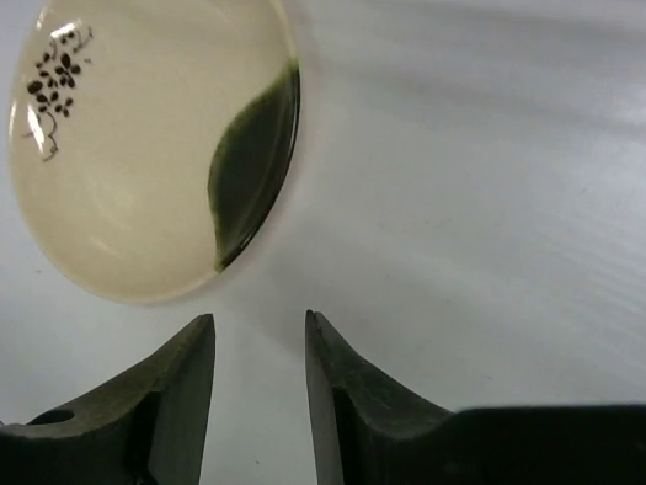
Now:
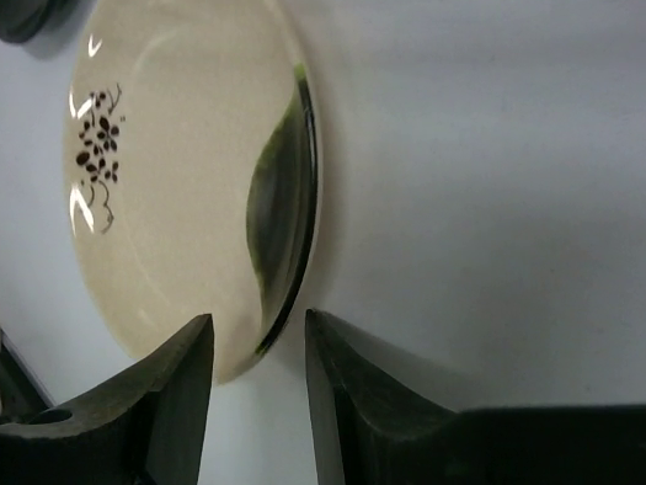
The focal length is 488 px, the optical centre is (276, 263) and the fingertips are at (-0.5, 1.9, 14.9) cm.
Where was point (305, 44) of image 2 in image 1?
[296, 43]
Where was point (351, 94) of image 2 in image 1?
[320, 89]
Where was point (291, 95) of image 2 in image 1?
[274, 78]
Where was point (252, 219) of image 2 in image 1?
[216, 170]
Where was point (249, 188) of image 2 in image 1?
[217, 144]
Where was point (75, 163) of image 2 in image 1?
[26, 89]
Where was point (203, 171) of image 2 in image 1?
[174, 123]
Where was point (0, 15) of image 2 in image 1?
out of view
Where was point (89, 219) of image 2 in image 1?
[40, 143]
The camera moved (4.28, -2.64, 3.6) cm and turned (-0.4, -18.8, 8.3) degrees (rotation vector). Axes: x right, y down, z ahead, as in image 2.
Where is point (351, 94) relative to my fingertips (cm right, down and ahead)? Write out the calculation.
In image 1: (320, 89)
Lens distortion: small
Without the rotation = (320, 89) rotated by (0.4, 18.8, -8.3) degrees = (463, 54)
Shift in x = 463 - 351 = 112 px
Pixels from centre = 463 - 276 = 187 px
Depth = (focal length · move right - pixels from centre · move ahead) / shift = (488 · 4.28 - 187 · 3.6) / 112 = (2088.64 - 673.2) / 112 = 1415.44 / 112 = 12.6 cm
Right of the camera = (x - centre x) · depth / focal length = (351 - 276) · 12.6 / 488 = 1.9 cm
Down from the camera = (y - centre y) · depth / focal length = (94 - 263) · 12.6 / 488 = -4.4 cm
Offset = (right, down, depth) - fingertips = (1.9, -4.4, 12.6) - (-0.5, 1.9, 14.9) = (2.4, -6.3, -2.3) cm
Between the fingers? no
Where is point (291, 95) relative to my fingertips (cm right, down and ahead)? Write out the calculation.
In image 1: (274, 78)
Lens distortion: small
Without the rotation = (274, 78) rotated by (0.4, 18.8, -8.3) degrees = (410, 56)
Shift in x = 410 - 291 = 119 px
Pixels from centre = 410 - 276 = 134 px
Depth = (focal length · move right - pixels from centre · move ahead) / shift = (488 · 4.28 - 134 · 3.6) / 119 = (2088.64 - 482.4) / 119 = 1606.24 / 119 = 13.5 cm
Right of the camera = (x - centre x) · depth / focal length = (291 - 276) · 13.5 / 488 = 0.4 cm
Down from the camera = (y - centre y) · depth / focal length = (95 - 263) · 13.5 / 488 = -4.6 cm
Offset = (right, down, depth) - fingertips = (0.4, -4.6, 13.5) - (-0.5, 1.9, 14.9) = (0.9, -6.5, -1.4) cm
Between the fingers? no
